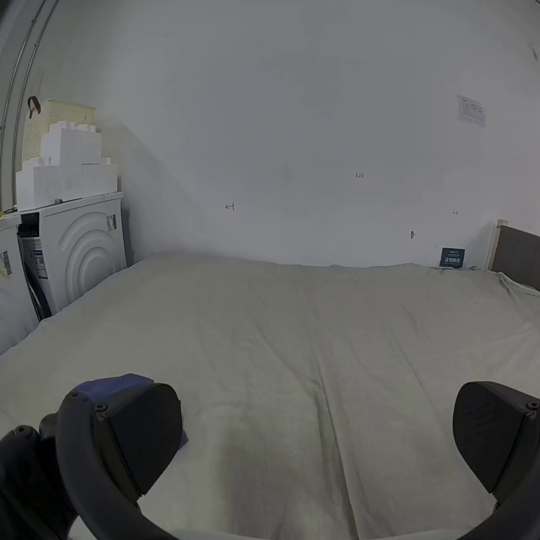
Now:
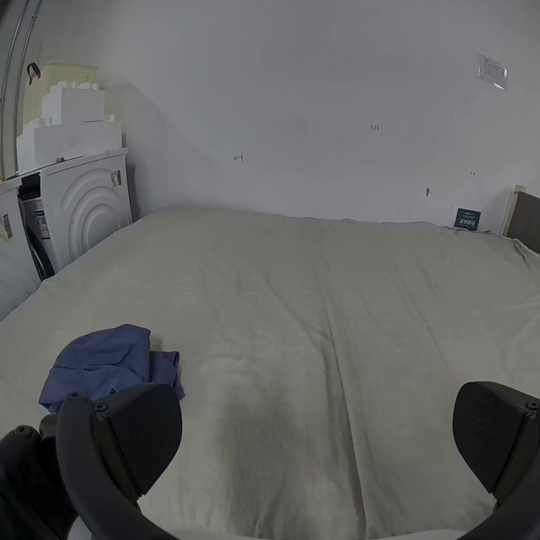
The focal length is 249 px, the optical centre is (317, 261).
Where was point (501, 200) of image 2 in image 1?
[484, 236]
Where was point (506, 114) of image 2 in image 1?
[486, 152]
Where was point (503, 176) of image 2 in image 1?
[484, 212]
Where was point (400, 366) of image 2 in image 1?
[388, 408]
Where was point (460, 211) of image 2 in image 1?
[444, 251]
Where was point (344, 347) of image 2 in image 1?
[334, 394]
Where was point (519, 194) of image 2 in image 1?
[501, 228]
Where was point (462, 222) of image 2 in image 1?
[447, 261]
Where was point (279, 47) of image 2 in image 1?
[268, 97]
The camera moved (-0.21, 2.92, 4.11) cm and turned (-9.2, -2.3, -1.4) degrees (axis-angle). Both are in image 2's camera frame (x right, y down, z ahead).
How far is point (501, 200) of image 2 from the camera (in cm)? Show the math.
In image 1: (484, 236)
Lens distortion: too large to triangulate
Depth ≈ 123.7 cm
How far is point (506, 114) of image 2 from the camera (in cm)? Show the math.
In image 1: (486, 152)
Lens distortion: too large to triangulate
Depth ≈ 100.0 cm
